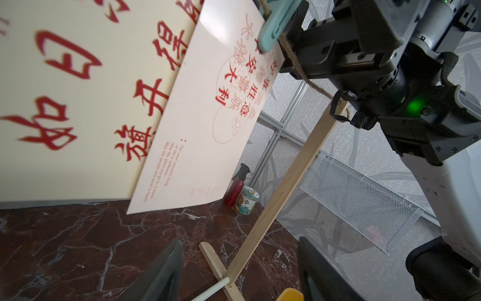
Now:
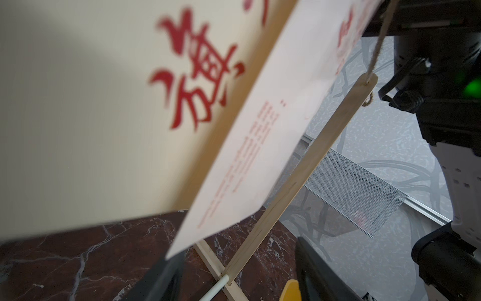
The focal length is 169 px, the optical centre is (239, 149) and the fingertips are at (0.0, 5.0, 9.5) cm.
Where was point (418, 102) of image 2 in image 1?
[363, 121]
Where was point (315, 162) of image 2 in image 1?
[299, 173]
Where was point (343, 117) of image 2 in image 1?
[321, 132]
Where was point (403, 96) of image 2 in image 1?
[356, 116]
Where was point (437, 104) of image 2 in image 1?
[390, 120]
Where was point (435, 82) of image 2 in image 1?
[376, 104]
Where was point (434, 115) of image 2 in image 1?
[393, 129]
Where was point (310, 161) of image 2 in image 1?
[294, 173]
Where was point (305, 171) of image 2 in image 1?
[291, 181]
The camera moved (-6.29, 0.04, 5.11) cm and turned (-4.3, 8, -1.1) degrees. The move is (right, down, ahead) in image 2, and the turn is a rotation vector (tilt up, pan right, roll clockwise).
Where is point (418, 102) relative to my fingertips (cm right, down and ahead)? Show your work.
Same point in image 1: (363, 121)
Lens distortion: small
Without the rotation = (363, 121) rotated by (4.3, -8, 1.1) degrees = (332, 113)
Shift in x = 332 − 418 = -86 px
Pixels from centre = 332 − 239 = 93 px
Depth = (focal length × move right − pixels from centre × move ahead) / shift = (169 × (-6.29) − 93 × 5.11) / (-86) = (-1063.01 − 475.23) / (-86) = -1538.24 / (-86) = 17.9 cm
Right of the camera ≈ 19.1 cm
Down from the camera ≈ -4.7 cm
Offset = (right, down, depth) − fingertips = (19.1, -4.7, 17.9) − (0.0, 5.0, 9.5) = (19.1, -9.7, 8.4) cm
Would the fingertips close on that exact spot? no
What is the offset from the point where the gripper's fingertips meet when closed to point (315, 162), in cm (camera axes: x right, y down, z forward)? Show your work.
Same point in image 1: (299, 173)
Lens distortion: small
Without the rotation = (299, 173) rotated by (4.3, -8, 1.1) degrees = (273, 160)
Shift in x = 273 − 315 = -42 px
Pixels from centre = 273 − 239 = 34 px
Depth = (focal length × move right − pixels from centre × move ahead) / shift = (169 × (-6.29) − 34 × 5.11) / (-42) = (-1063.01 − 173.74) / (-42) = -1236.75 / (-42) = 29.4 cm
Right of the camera ≈ 13.3 cm
Down from the camera ≈ 2.1 cm
Offset = (right, down, depth) − fingertips = (13.3, 2.1, 29.4) − (0.0, 5.0, 9.5) = (13.3, -2.9, 19.9) cm
Would the fingertips close on that exact spot? no
